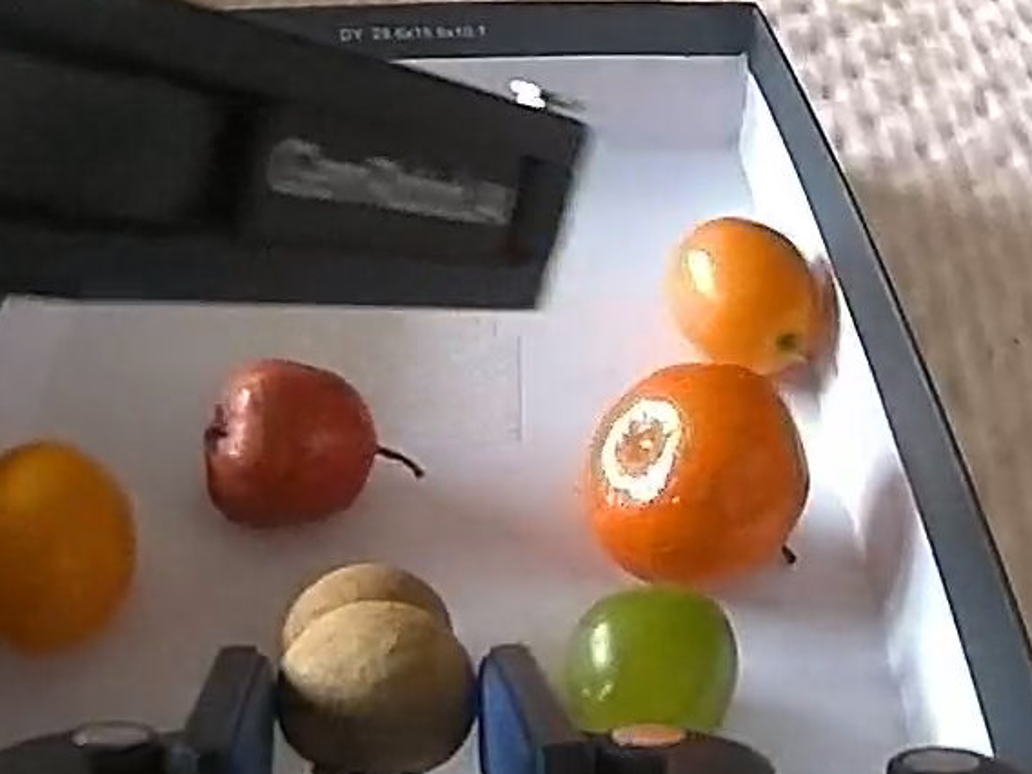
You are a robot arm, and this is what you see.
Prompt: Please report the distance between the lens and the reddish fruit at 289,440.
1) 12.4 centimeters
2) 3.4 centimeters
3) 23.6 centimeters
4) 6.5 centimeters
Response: 3)

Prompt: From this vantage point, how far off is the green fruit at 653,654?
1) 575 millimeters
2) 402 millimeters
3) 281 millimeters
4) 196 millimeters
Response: 4)

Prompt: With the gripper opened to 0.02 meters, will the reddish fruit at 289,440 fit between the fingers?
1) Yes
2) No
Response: 2)

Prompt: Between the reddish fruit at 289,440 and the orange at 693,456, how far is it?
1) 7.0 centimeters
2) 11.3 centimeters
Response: 1)

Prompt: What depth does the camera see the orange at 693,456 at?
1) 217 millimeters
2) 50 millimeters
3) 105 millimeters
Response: 1)

